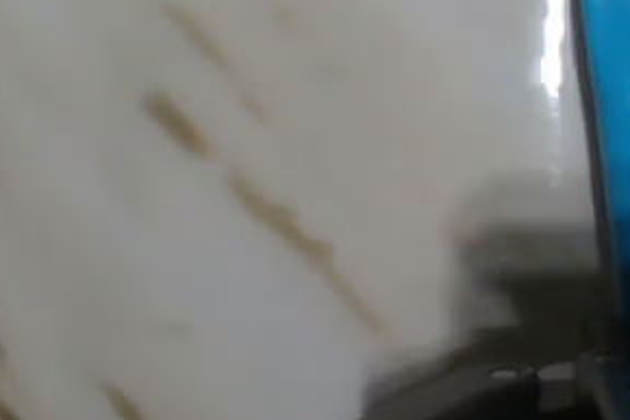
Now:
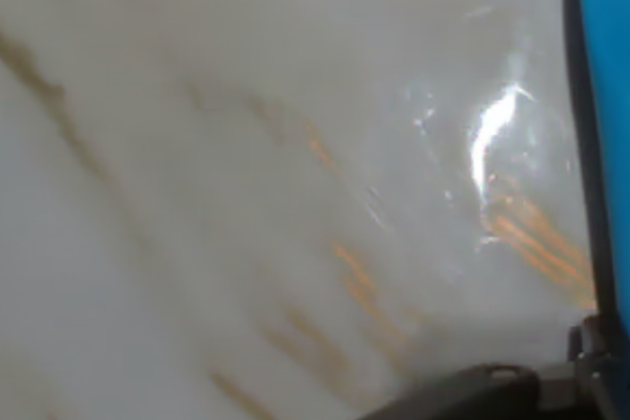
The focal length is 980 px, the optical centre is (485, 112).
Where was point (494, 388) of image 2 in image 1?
on the gripper
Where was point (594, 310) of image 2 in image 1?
out of view
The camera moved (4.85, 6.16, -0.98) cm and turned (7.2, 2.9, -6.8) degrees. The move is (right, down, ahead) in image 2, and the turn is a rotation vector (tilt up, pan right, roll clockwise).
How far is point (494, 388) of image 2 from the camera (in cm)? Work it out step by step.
Match in image 1: it moves with the camera, so can't triangulate
Depth: about 13.0 cm
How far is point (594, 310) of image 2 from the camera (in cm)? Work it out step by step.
Match in image 1: out of view, so can't triangulate
Depth: about 23.3 cm
